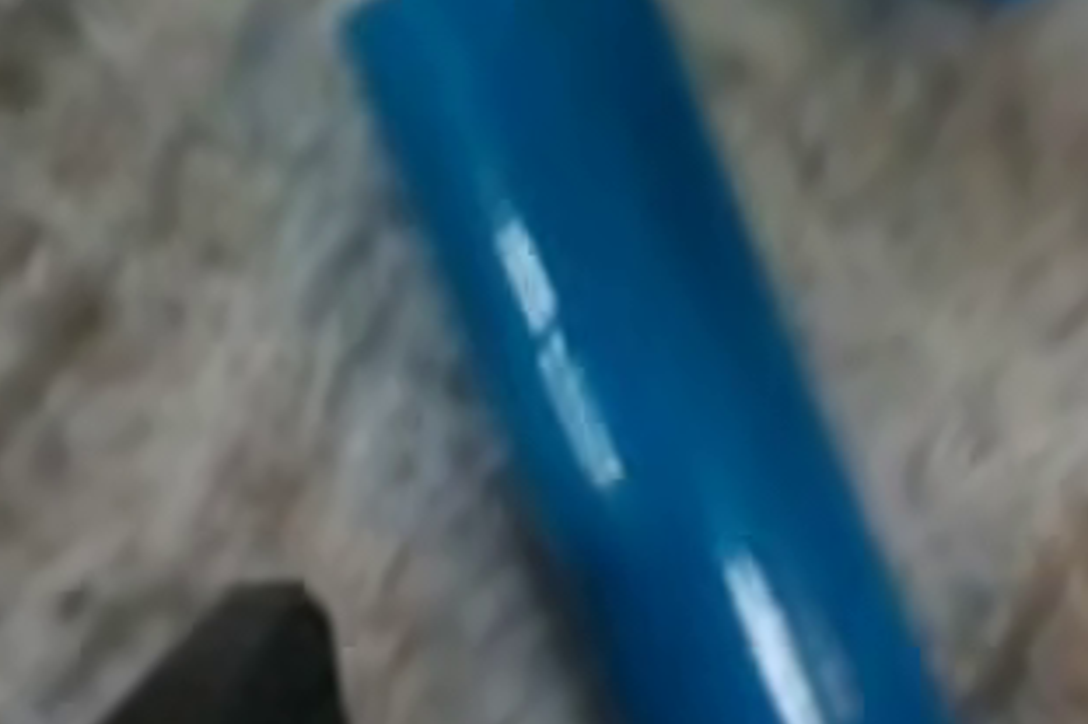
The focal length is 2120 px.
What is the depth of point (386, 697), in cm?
12.3
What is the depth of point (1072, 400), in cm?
13.3
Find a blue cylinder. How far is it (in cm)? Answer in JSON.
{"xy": [683, 477], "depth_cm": 11.4}
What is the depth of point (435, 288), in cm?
12.7
